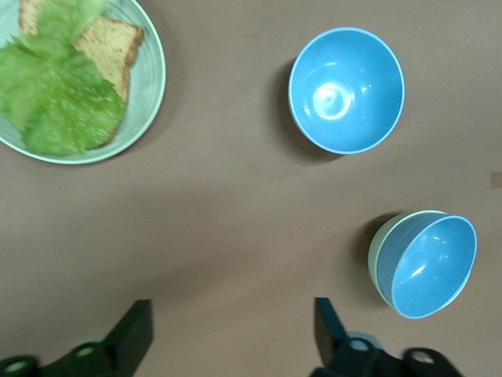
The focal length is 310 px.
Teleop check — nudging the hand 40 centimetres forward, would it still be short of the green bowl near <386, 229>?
Nope.
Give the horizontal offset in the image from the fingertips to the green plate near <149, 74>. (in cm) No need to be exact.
Left 10 centimetres.
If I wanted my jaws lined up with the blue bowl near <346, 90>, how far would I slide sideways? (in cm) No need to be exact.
Right 12 centimetres.
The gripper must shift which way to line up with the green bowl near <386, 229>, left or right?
Right.
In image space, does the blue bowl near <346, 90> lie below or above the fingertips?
Above.
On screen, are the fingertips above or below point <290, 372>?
Above.
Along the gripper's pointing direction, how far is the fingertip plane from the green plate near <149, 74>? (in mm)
185 millimetres.
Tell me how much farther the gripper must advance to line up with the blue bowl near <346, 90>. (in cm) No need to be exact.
23 centimetres.
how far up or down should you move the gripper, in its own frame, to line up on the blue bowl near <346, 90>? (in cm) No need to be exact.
Up 17 centimetres.
